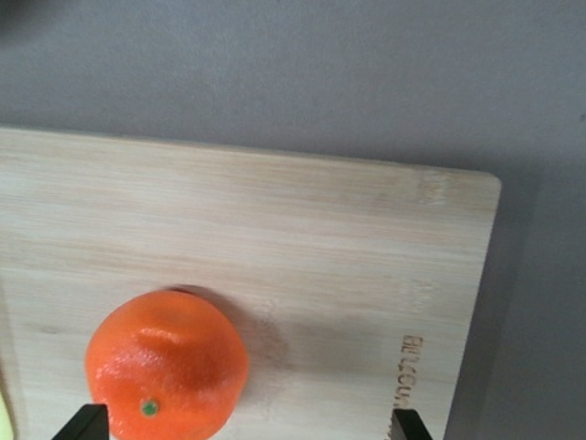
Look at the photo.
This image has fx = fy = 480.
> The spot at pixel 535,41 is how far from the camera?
The distance from the camera to the spot at pixel 535,41 comes out to 223 mm.
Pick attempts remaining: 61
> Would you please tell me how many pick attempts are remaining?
61 pick attempts
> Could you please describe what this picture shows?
A round orange fruit with a small green spot rests on a light wooden board, which lies on a plain grey surface, with dark gripper tips and a bit of something pale green at the edges.
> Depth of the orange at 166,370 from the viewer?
The z-distance from the camera to the orange at 166,370 is 197 mm.
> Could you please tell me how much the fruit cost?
I'm afraid the photo can't tell me its price.
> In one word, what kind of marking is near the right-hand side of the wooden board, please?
Lettering
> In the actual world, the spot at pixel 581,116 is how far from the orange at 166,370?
The spot at pixel 581,116 and the orange at 166,370 sit about 221 mm from each other.
